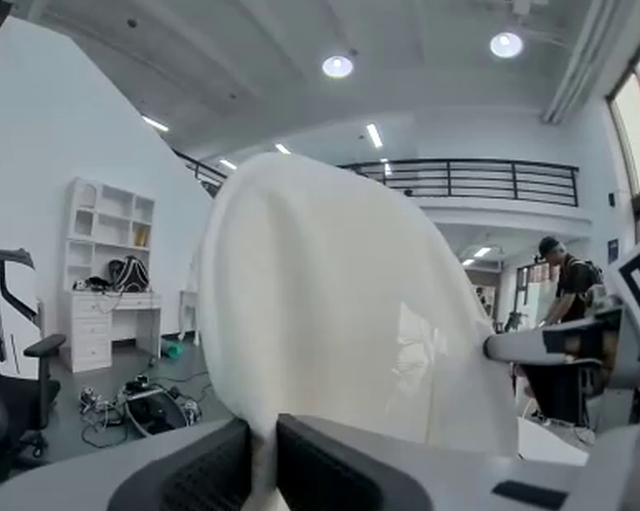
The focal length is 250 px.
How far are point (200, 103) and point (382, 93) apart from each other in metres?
4.546

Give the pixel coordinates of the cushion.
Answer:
(333,313)

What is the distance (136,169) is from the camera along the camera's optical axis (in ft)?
8.022

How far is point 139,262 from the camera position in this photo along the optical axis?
215.0cm

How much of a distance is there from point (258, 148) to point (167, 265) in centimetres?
565.0

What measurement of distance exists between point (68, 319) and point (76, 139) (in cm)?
187.8

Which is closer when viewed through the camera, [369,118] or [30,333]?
[30,333]

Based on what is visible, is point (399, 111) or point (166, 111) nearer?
point (399, 111)

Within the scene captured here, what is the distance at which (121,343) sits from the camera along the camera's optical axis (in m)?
2.237

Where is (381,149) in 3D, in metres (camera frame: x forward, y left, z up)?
(7.201, -1.803, 3.037)

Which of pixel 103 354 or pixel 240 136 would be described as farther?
pixel 240 136

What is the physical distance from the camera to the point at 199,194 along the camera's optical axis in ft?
11.350

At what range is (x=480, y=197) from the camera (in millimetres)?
4353

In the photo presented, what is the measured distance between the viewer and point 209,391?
1709 millimetres

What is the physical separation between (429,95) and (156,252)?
5.767 metres

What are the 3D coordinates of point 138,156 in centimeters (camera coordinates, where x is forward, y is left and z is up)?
(246.8, 211.0, 130.9)

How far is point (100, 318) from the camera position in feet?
5.316

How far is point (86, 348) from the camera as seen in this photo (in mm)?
1469
